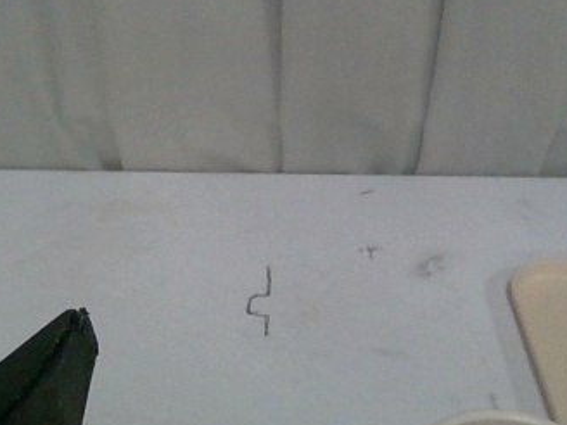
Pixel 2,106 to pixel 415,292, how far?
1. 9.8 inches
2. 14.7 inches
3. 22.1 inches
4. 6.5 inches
2
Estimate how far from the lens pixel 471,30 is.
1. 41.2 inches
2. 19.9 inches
2
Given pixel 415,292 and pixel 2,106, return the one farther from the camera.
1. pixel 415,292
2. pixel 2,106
2
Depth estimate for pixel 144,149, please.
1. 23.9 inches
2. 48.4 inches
1
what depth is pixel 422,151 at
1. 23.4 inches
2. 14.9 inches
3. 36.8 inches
1
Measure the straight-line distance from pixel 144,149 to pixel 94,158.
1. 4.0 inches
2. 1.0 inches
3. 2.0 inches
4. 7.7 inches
3
